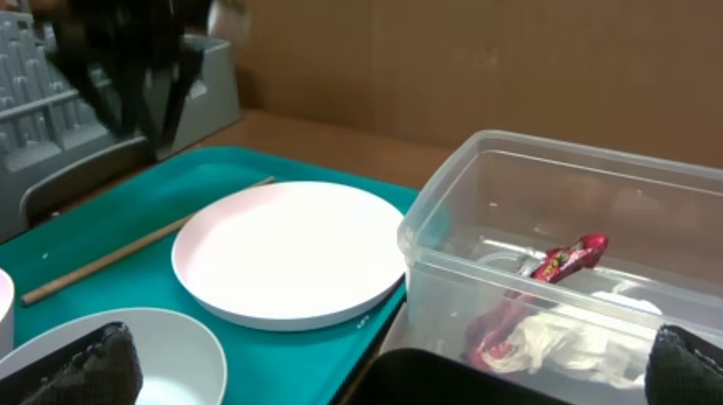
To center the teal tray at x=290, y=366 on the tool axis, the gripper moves 63 millimeters to the left and 182 millimeters down.
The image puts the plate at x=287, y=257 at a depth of 421 millimeters.
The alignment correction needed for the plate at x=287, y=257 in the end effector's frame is 83 millimeters to the left and 175 millimeters down.
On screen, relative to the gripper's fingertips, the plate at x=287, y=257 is higher.
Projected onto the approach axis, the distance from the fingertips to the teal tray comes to 173 millimeters.
